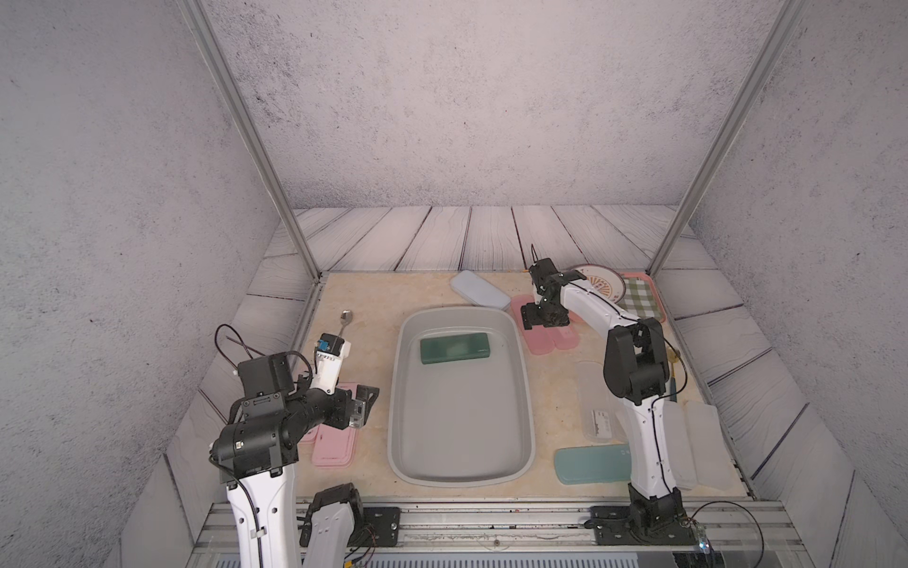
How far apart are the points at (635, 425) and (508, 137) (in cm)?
72.8
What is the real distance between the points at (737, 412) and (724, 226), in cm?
47.4
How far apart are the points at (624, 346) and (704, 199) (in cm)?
68.9
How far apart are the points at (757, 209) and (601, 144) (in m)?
0.393
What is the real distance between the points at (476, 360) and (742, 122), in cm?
88.7
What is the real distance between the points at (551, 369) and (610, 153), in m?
0.604
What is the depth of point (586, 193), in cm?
104.6
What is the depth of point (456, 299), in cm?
116.1
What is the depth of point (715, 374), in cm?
96.9
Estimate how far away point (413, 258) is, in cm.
122.6
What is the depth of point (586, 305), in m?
0.698
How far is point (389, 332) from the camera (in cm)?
108.9
